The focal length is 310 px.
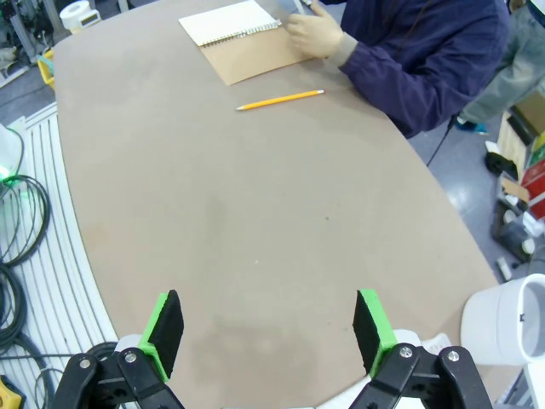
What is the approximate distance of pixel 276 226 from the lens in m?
0.465

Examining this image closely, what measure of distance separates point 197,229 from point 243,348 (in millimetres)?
185

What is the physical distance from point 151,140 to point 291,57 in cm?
34.4

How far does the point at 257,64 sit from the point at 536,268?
6.821 feet

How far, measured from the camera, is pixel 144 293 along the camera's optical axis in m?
0.407

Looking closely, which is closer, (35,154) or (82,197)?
(82,197)

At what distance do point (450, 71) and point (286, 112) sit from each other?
34.3 cm

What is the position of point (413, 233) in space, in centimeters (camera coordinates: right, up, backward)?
(23.7, -3.4, -48.4)

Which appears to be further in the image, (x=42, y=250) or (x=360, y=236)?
(x=42, y=250)

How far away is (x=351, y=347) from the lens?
40.7 cm

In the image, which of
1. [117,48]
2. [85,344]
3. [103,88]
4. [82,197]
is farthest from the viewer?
[117,48]

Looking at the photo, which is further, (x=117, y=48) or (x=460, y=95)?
(x=117, y=48)

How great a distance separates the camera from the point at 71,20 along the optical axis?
4.414 ft

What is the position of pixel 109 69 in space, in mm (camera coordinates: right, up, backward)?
(-356, 312, -560)

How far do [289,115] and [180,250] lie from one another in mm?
306

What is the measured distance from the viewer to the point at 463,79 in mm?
490

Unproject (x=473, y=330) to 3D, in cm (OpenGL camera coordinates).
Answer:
(31.6, -18.5, -39.2)

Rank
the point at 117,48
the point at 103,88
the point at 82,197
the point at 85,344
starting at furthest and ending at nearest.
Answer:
the point at 117,48
the point at 103,88
the point at 85,344
the point at 82,197

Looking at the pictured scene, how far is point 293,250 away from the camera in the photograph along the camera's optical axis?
454 millimetres

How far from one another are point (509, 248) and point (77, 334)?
2.070m

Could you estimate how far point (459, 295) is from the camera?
44.9 cm

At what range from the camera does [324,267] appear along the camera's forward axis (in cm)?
44.8

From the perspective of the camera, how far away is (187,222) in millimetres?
454
